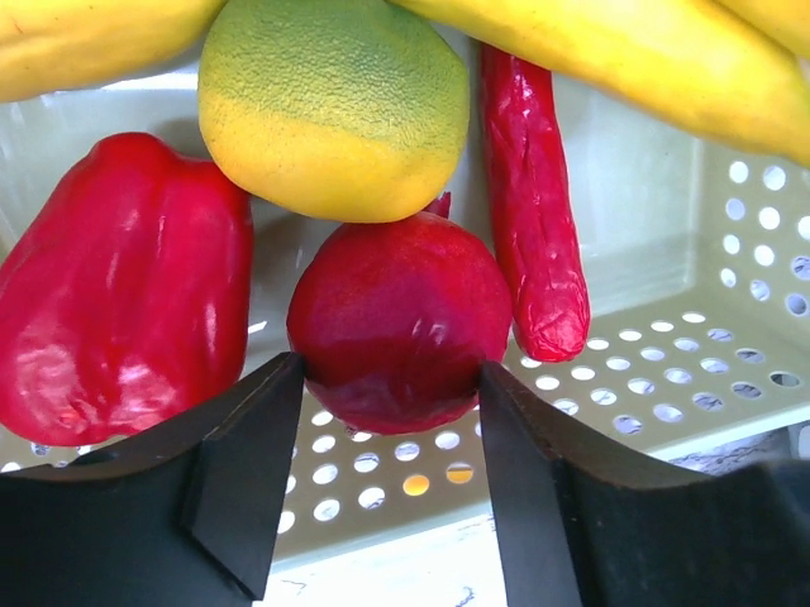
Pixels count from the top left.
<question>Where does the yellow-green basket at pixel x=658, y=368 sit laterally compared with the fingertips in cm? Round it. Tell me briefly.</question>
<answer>10 cm right.</answer>
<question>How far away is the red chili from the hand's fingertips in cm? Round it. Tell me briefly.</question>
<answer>About 7 cm from the red chili.</answer>
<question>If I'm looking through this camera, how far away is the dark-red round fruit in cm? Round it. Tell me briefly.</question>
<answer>Depth: 12 cm.</answer>
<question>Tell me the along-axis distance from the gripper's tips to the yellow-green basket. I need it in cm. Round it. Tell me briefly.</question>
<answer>Still 2 cm.</answer>
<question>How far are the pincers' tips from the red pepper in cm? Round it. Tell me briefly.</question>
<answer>It measures 8 cm.</answer>
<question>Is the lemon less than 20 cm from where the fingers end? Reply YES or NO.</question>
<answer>YES</answer>
